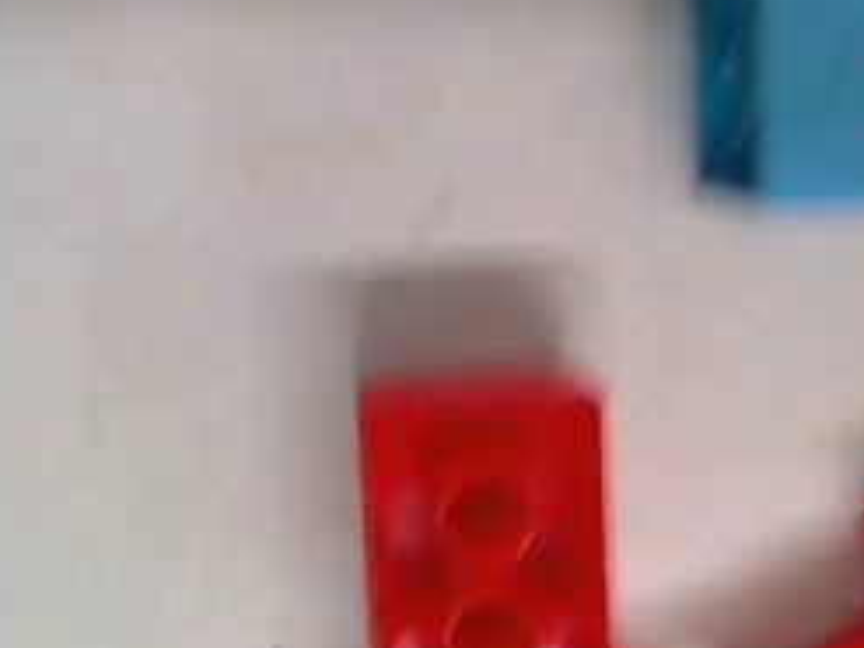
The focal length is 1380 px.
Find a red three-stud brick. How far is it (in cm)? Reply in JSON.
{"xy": [480, 621], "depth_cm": 17.8}
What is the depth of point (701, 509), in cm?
20.1
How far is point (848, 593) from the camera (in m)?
0.204
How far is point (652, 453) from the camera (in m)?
0.200
